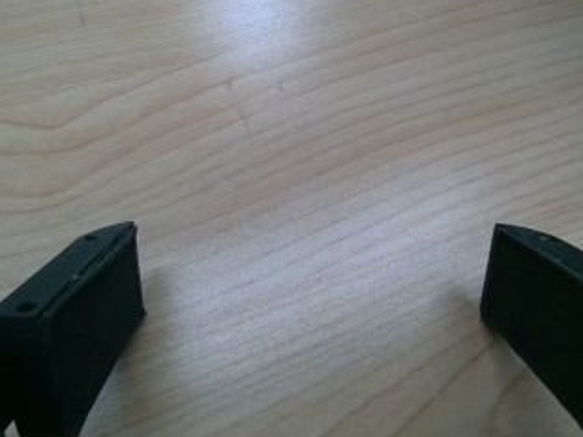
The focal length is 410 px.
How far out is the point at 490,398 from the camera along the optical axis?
93 mm

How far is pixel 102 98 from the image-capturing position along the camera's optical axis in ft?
0.428

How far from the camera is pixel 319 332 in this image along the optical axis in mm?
99

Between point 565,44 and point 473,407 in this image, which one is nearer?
point 473,407

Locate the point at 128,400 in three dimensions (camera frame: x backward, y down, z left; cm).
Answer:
(-9.0, 4.1, 3.7)

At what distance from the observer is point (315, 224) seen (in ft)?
0.369

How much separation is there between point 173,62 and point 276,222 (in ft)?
0.234

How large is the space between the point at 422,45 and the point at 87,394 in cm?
14.6

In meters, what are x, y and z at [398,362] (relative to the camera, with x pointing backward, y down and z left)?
(-0.096, 0.034, -0.025)

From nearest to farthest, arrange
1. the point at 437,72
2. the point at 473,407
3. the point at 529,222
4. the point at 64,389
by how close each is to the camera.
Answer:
the point at 64,389, the point at 473,407, the point at 529,222, the point at 437,72

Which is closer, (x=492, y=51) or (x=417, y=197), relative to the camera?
(x=417, y=197)

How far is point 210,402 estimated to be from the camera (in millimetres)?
90

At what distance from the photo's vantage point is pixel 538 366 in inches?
2.88

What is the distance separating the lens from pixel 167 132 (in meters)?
0.125

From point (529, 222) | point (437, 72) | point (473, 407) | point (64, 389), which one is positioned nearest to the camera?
point (64, 389)

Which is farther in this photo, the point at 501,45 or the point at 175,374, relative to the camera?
the point at 501,45

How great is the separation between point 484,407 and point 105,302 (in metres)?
0.084

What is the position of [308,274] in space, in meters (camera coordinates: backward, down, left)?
(-0.105, 0.015, -0.004)

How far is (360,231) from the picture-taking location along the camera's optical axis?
0.367 feet

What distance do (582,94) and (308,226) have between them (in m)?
0.105

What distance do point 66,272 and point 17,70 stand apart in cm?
10.7

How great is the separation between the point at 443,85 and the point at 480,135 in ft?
0.074

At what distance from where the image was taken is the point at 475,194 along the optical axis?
11.9cm
